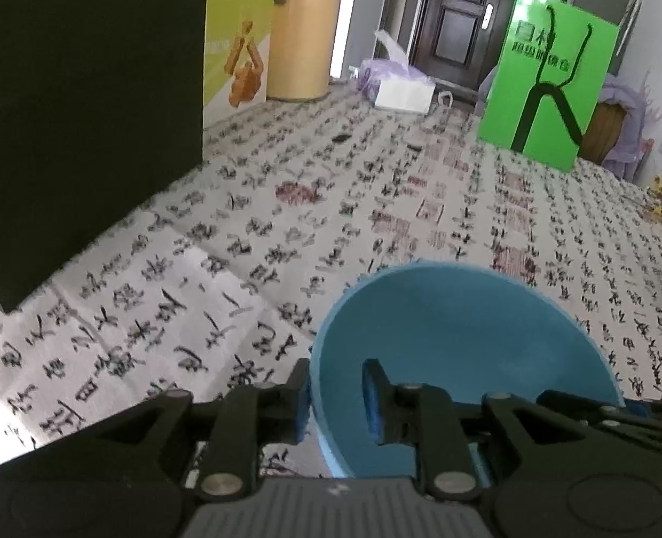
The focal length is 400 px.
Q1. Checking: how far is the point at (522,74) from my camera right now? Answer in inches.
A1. 21.7 in

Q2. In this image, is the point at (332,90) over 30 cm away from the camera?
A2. yes

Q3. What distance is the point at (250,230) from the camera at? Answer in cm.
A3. 34.2 cm

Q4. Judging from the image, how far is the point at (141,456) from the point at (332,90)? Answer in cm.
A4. 75.7 cm

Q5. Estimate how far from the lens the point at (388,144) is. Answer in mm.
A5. 539 mm

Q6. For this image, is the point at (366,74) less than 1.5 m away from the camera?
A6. yes

